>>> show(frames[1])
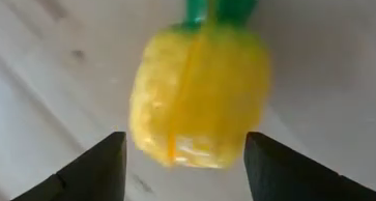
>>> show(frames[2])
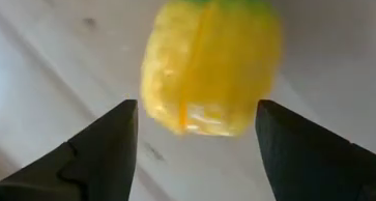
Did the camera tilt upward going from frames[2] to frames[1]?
yes
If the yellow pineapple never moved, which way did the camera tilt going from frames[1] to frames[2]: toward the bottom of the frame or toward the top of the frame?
toward the bottom of the frame
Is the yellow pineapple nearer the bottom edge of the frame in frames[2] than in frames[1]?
no
